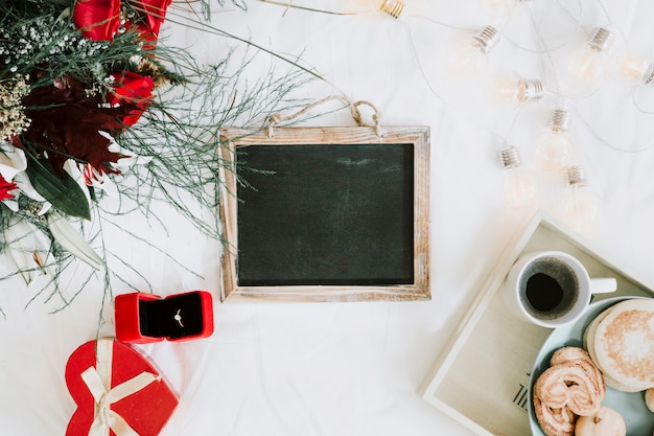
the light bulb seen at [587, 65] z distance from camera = 92.1 centimetres
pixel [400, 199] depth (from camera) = 93.3 centimetres
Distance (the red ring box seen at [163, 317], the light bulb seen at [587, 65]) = 51.2 centimetres
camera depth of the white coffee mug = 89.7 centimetres
